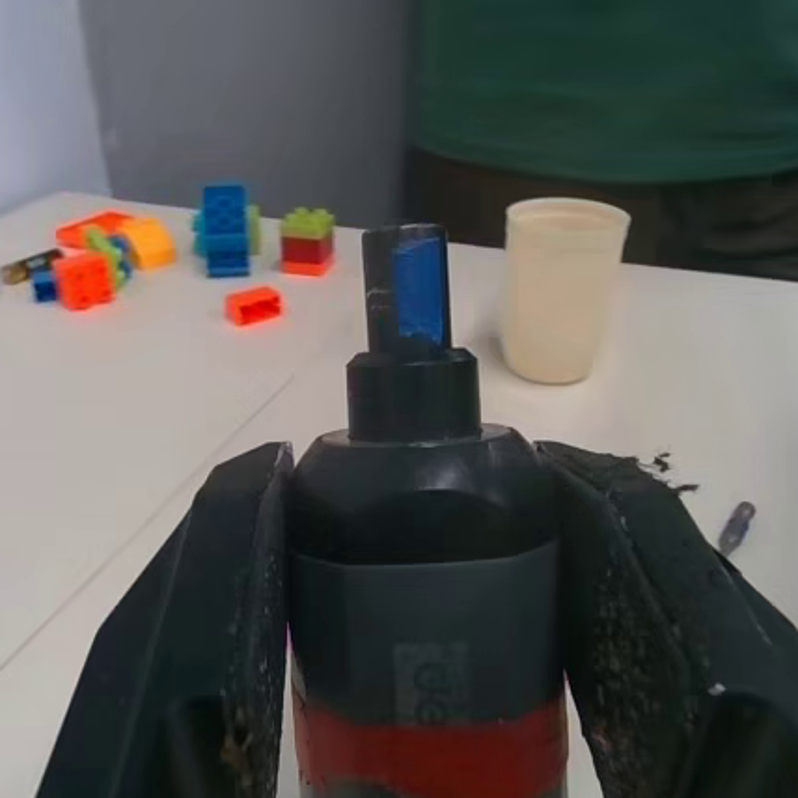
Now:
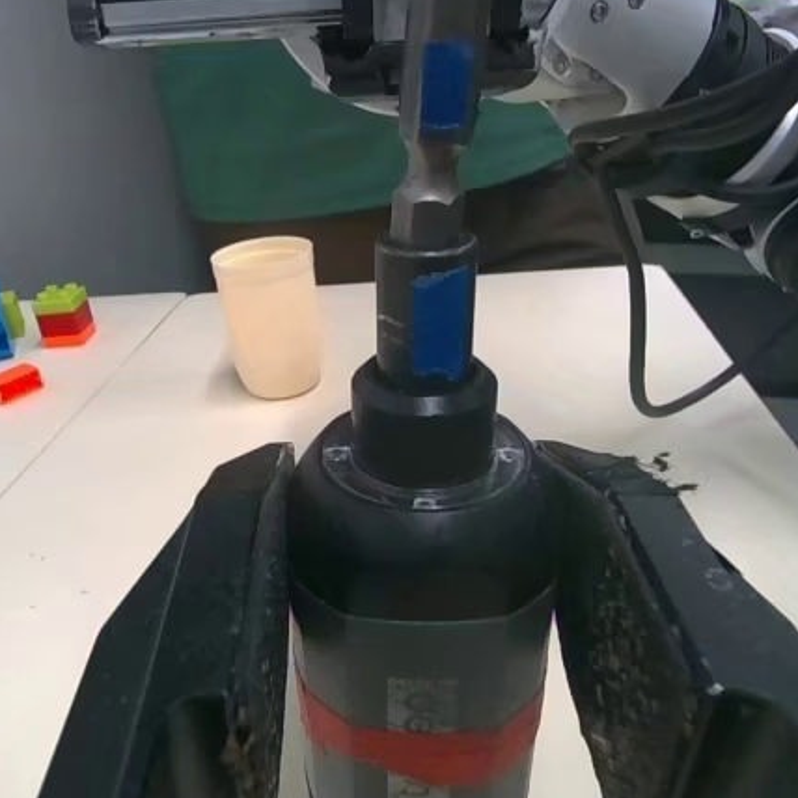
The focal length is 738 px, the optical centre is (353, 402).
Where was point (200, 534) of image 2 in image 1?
on the gripper
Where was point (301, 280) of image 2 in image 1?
[606, 256]
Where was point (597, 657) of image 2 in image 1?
on the gripper
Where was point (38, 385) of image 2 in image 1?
[276, 311]
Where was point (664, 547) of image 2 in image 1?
on the gripper
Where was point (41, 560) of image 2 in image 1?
hidden
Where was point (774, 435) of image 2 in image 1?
out of view
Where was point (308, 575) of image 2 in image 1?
on the gripper
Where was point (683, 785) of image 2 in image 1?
on the gripper
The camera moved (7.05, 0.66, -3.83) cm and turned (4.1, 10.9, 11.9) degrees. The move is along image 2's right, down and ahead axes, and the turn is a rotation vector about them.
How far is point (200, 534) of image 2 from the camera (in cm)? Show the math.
Match in image 1: it moves with the camera, so can't triangulate
Estimated depth ≈ 7.1 cm
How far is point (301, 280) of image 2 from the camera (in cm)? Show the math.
Match in image 1: (606, 256)
Lens distortion: small
Corrected for the turn = (606, 256) rotated by (-4.1, -10.9, -11.9) degrees = (428, 283)
Disparity in x = 428 − 301 = 127 px
Pixels from centre = 428 − 353 = 75 px
Depth = (focal length × move right − pixels from centre × move ahead) ÷ disparity = (738 × 7.05 − 75 × (-3.83)) ÷ 127 = (5202.9 − (-287.25)) ÷ 127 = 5490.15 ÷ 127 = 43.2 cm
